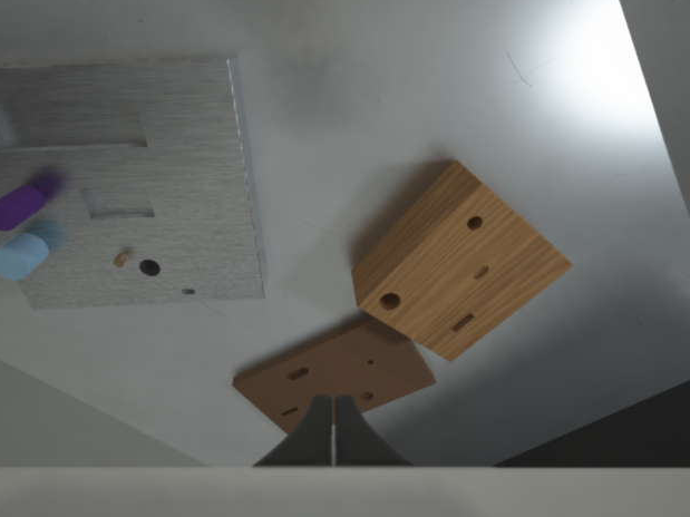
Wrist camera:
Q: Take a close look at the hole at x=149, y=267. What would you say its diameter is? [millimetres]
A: 16
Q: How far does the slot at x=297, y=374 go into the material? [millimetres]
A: 7
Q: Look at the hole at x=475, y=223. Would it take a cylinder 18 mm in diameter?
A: no
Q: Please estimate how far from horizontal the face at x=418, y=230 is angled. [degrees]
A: 90
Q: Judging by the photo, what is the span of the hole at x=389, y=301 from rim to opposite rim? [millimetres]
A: 18
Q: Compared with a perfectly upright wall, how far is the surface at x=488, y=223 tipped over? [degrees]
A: 89
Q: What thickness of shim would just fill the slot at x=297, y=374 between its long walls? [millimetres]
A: 12
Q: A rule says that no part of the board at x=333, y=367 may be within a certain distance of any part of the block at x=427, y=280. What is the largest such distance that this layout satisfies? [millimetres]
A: 10
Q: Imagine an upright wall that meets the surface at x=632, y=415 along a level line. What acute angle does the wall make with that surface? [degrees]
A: 0
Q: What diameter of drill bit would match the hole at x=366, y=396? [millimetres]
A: 16
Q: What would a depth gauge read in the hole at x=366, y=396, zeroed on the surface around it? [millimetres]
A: 6
